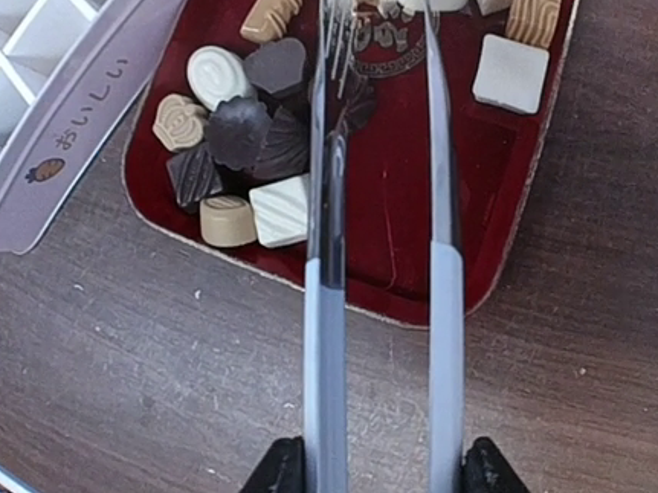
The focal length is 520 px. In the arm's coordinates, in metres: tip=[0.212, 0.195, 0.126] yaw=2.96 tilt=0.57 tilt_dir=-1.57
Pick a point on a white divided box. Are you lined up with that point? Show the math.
White divided box: at (80, 121)
Spot straight below the gripper: (415, 355)
Error right in the image ≈ -0.146 m
Error up in the image ≈ 0.103 m
Image right, in the arm's axes = (cos(yaw), sin(yaw)) = (cos(2.96), sin(2.96)) = (-0.984, 0.181)
Image up, in the arm's axes = (-sin(yaw), cos(yaw)) = (-0.181, -0.984)
Move = error right · image right + error up · image up = -0.146 · (-0.984, 0.181) + 0.103 · (-0.181, -0.984) = (0.125, -0.128) m
Target = tip + move = (0.212, 0.195) + (0.125, -0.128) = (0.337, 0.067) m
Distance to move = √(0.125² + (-0.128)²) = 0.179 m
Lined up (within 0.02 m)? 0.179 ≥ 0.02, so no
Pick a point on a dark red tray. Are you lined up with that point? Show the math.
Dark red tray: at (490, 188)
Spot straight below the gripper: (415, 355)
Error right in the image ≈ 0.033 m
Error up in the image ≈ 0.069 m
Image right, in the arm's axes = (cos(yaw), sin(yaw)) = (cos(2.96), sin(2.96)) = (-0.984, 0.181)
Image up, in the arm's axes = (-sin(yaw), cos(yaw)) = (-0.181, -0.984)
Move = error right · image right + error up · image up = 0.033 · (-0.984, 0.181) + 0.069 · (-0.181, -0.984) = (-0.045, -0.062) m
Target = tip + move = (0.212, 0.195) + (-0.045, -0.062) = (0.167, 0.133) m
Distance to move = √((-0.045)² + (-0.062)²) = 0.077 m
Lined up (within 0.02 m)? 0.077 ≥ 0.02, so no
